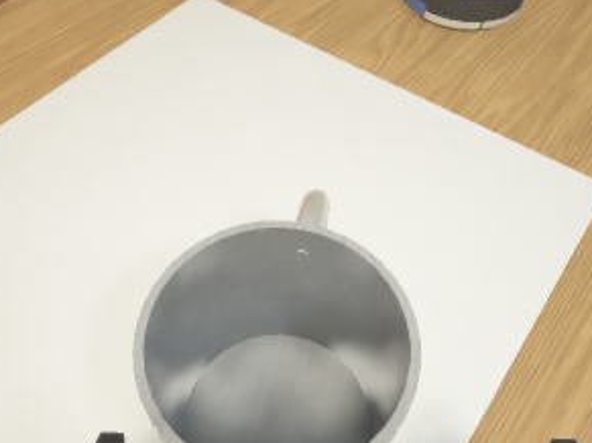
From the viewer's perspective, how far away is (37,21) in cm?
38.6

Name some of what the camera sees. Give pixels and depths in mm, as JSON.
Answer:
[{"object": "mug", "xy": [277, 370], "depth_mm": 242}]

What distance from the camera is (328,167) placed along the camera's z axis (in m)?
0.315

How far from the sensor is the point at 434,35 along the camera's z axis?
38.7 centimetres

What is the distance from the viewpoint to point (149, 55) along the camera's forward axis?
1.205 ft

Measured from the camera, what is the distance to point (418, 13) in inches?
15.44

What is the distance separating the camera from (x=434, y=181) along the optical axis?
31.1 centimetres

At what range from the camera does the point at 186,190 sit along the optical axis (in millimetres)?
303
